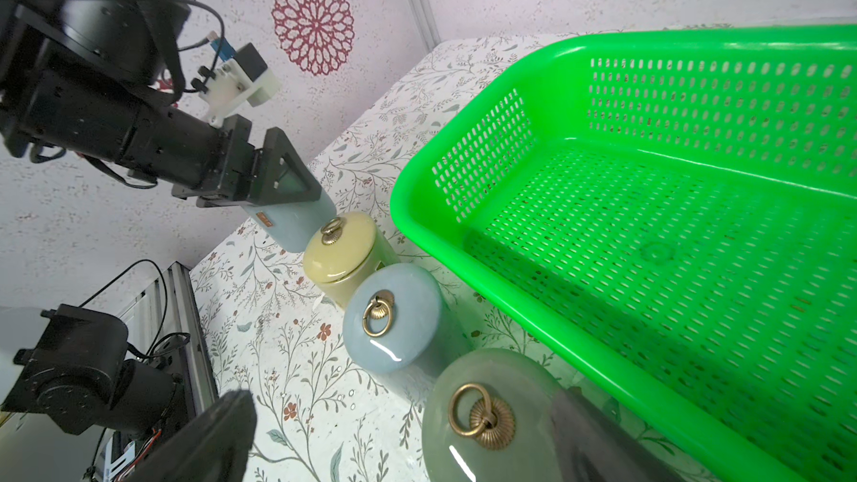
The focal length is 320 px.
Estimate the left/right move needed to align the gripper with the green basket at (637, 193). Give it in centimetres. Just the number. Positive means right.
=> +22.0
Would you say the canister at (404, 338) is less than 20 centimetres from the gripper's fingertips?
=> yes
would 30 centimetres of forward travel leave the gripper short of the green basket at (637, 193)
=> no
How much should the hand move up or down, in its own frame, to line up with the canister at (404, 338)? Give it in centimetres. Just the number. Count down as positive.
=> +6.9
